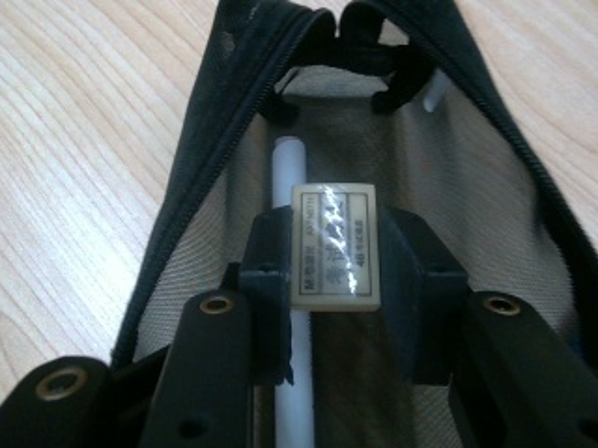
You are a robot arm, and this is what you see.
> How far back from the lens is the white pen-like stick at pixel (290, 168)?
15.1 cm
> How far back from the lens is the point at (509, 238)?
15.2 cm
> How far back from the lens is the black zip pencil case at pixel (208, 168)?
8.4 cm
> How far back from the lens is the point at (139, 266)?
15.4 cm
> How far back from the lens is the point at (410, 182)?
15.7 cm
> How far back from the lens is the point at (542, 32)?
16.9 cm
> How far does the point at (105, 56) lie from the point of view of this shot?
17.3 cm
